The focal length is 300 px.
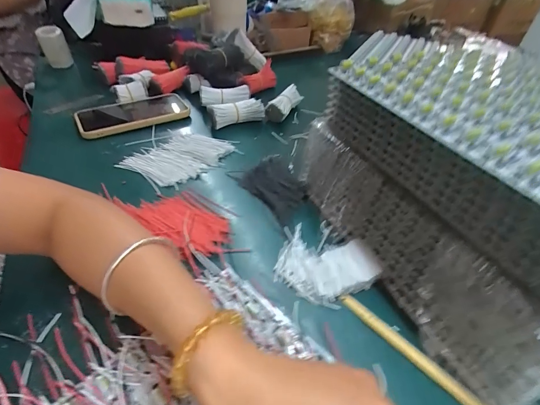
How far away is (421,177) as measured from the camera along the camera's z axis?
263 mm

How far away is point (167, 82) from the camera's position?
621mm

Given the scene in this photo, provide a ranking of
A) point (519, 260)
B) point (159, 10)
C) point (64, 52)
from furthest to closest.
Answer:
1. point (159, 10)
2. point (64, 52)
3. point (519, 260)

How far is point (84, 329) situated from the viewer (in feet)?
0.747

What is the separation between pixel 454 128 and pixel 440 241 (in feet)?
0.300

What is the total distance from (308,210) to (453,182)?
15.3 centimetres

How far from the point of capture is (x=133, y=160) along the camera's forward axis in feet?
1.356

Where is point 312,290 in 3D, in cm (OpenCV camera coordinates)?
(4.0, 8.2, 28.0)

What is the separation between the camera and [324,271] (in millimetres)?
291

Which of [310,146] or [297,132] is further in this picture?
[297,132]

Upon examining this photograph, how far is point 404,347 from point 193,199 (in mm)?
262

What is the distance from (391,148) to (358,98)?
6.8cm

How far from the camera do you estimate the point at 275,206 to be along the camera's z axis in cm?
35.9

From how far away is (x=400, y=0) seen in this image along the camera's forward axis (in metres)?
0.960

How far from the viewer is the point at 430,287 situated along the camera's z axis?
0.263 m

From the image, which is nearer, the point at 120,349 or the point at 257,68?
the point at 120,349

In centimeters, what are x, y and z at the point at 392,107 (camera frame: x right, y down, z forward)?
(11.0, -8.5, 27.0)

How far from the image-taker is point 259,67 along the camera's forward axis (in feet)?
2.080

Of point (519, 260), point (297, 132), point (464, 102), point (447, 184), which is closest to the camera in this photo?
point (519, 260)

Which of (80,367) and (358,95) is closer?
(80,367)

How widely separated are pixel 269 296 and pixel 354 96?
0.223m

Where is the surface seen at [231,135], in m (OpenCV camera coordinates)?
(-0.060, -0.106, 0.473)

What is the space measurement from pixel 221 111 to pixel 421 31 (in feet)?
2.496
